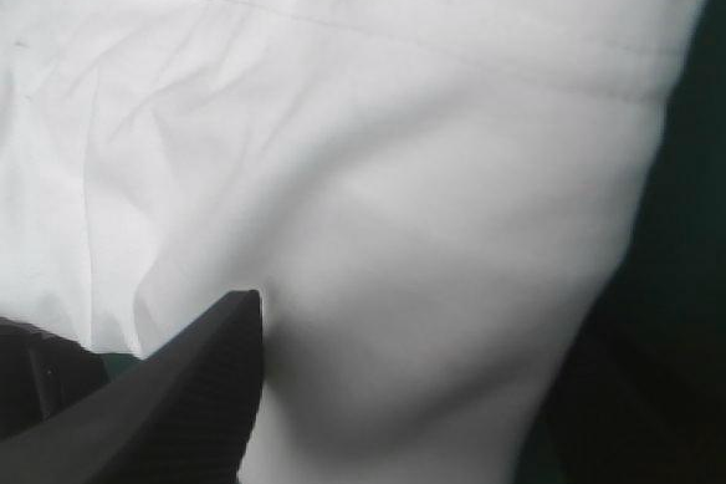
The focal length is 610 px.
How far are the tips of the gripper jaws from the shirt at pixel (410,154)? 42 millimeters.
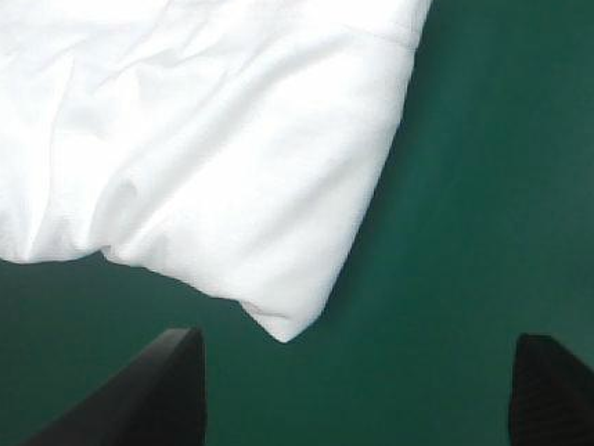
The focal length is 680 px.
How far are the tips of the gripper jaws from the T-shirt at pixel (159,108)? 182 millimeters.
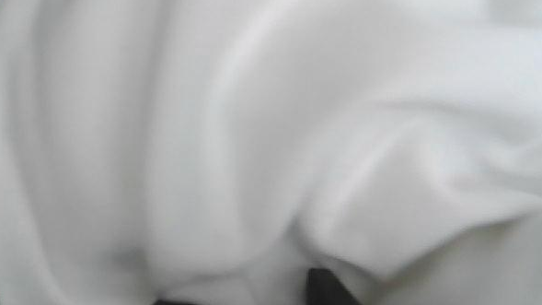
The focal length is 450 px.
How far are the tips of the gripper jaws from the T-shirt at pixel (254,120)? 49 millimeters.
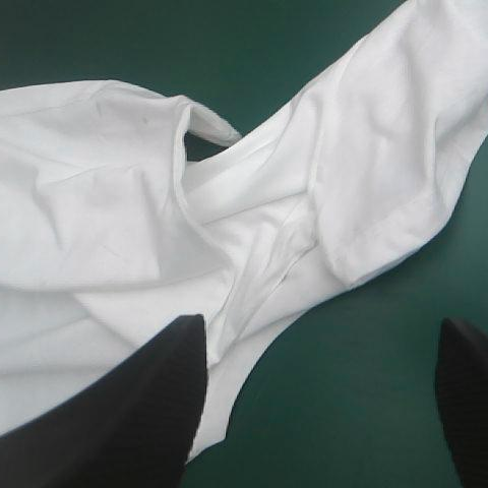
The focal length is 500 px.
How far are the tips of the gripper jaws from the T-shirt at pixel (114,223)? 259 millimeters.
